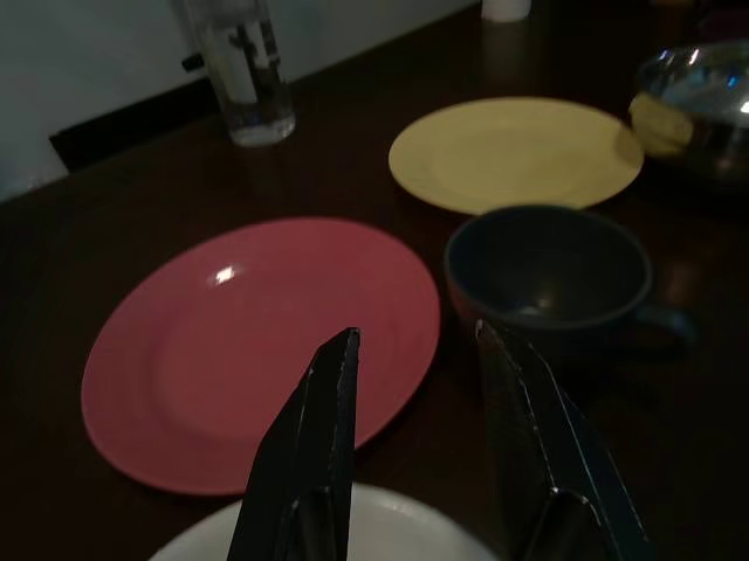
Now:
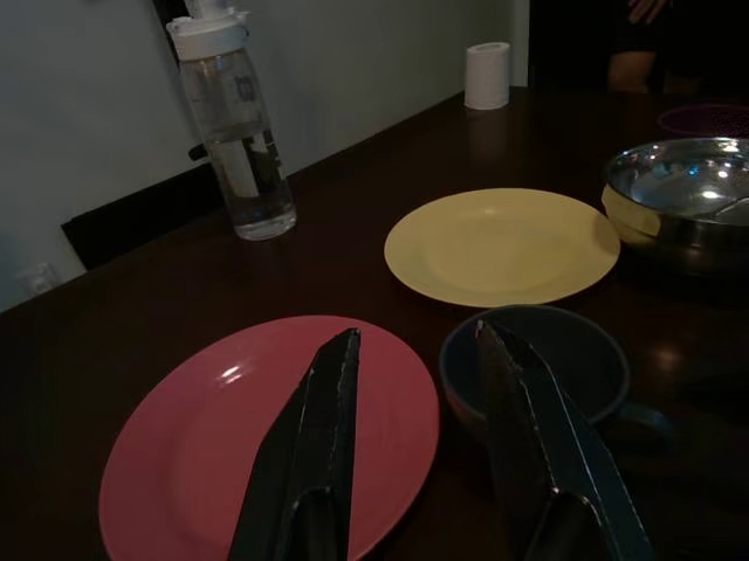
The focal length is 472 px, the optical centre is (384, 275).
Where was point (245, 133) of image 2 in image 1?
[241, 22]
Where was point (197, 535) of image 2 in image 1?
[185, 426]
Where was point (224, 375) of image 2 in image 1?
[217, 276]
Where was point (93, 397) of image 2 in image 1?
[79, 294]
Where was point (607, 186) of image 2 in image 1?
[638, 91]
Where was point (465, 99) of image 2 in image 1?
[482, 10]
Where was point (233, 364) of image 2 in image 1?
[226, 264]
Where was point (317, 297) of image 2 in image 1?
[316, 203]
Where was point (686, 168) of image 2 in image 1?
[725, 78]
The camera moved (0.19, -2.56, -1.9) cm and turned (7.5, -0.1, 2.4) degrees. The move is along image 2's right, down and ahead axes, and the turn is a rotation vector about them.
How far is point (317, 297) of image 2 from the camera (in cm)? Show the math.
Match in image 1: (316, 203)
Lens distortion: small
Without the rotation = (316, 203) rotated by (-7.5, 0.1, -2.4) degrees = (316, 268)
Disparity in y = 268 - 297 = -29 px
Pixels from centre = 268 - 275 = -7 px
Depth = (focal length * move down - pixels from centre * move ahead) / disparity = (472 * (-2.56) - (-7) * (-1.9)) / (-29) = (-1208.32 - 13.3) / (-29) = -1221.62 / (-29) = 42.1 cm
